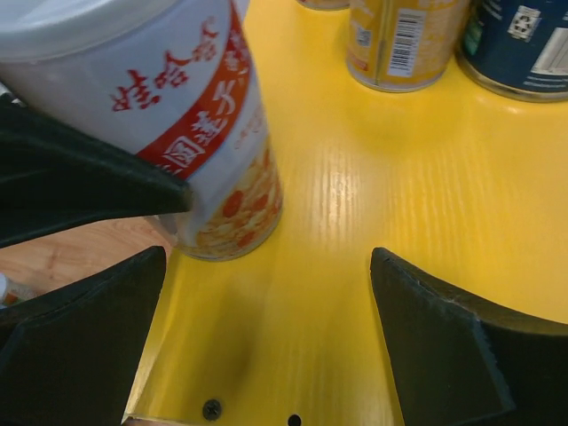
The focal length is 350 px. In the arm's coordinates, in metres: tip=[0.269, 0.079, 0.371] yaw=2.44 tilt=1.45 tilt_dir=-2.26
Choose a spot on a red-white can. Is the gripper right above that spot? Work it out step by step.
Red-white can: pixel (153, 75)
Where the gripper would land: (270, 268)
Error right in the image ≈ -0.013 m
Error up in the image ≈ 0.000 m
Image right, in the arm's axes = (cos(yaw), sin(yaw)) = (cos(2.44), sin(2.44)) = (-0.764, 0.645)
Image up, in the arm's axes = (-sin(yaw), cos(yaw)) = (-0.645, -0.764)
Move = error right · image right + error up · image up = -0.013 · (-0.764, 0.645) + 0.000 · (-0.645, -0.764) = (0.010, -0.008) m
Target = tip + move = (0.269, 0.079) + (0.010, -0.008) = (0.279, 0.071) m
Distance to move = √(0.010² + (-0.008)²) = 0.013 m
Lined up (within 0.02 m)? 0.013 < 0.02, so yes
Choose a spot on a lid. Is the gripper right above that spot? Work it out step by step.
Lid: pixel (38, 28)
Where the gripper would land: (270, 268)
Error right in the image ≈ -0.028 m
Error up in the image ≈ -0.004 m
Image right, in the arm's axes = (cos(yaw), sin(yaw)) = (cos(2.44), sin(2.44)) = (-0.764, 0.645)
Image up, in the arm's axes = (-sin(yaw), cos(yaw)) = (-0.645, -0.764)
Move = error right · image right + error up · image up = -0.028 · (-0.764, 0.645) + (-0.004) · (-0.645, -0.764) = (0.024, -0.015) m
Target = tip + move = (0.269, 0.079) + (0.024, -0.015) = (0.293, 0.064) m
Distance to move = √(0.024² + (-0.015)²) = 0.028 m
Lined up (within 0.02 m)? 0.028 ≥ 0.02, so no
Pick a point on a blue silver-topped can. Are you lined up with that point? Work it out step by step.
Blue silver-topped can: pixel (513, 49)
Where the gripper would land: (270, 268)
Error right in the image ≈ 0.130 m
Error up in the image ≈ 0.105 m
Image right, in the arm's axes = (cos(yaw), sin(yaw)) = (cos(2.44), sin(2.44)) = (-0.764, 0.645)
Image up, in the arm's axes = (-sin(yaw), cos(yaw)) = (-0.645, -0.764)
Move = error right · image right + error up · image up = 0.130 · (-0.764, 0.645) + 0.105 · (-0.645, -0.764) = (-0.167, 0.004) m
Target = tip + move = (0.269, 0.079) + (-0.167, 0.004) = (0.102, 0.083) m
Distance to move = √((-0.167)² + 0.004²) = 0.167 m
Lined up (within 0.02 m)? 0.167 ≥ 0.02, so no
